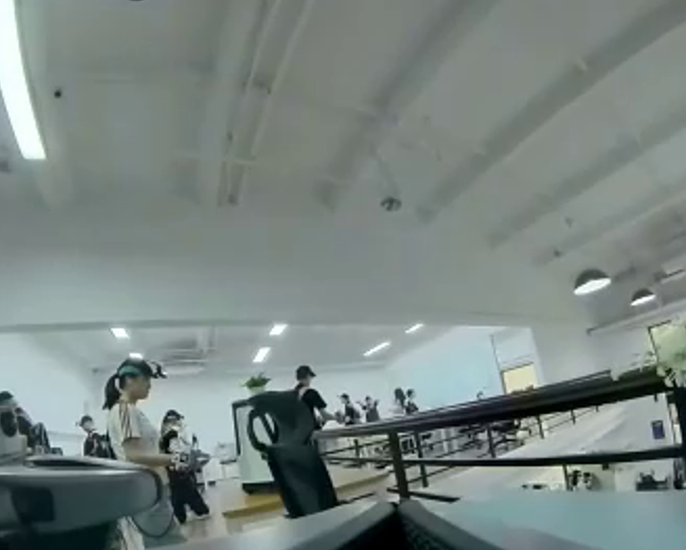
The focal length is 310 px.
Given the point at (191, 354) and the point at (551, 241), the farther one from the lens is the point at (191, 354).
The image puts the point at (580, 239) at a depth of 15 feet.
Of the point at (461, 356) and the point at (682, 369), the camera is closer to the point at (682, 369).
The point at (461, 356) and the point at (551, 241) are 8 feet apart.
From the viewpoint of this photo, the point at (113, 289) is 9 feet away.
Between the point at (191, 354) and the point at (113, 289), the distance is 10 feet.
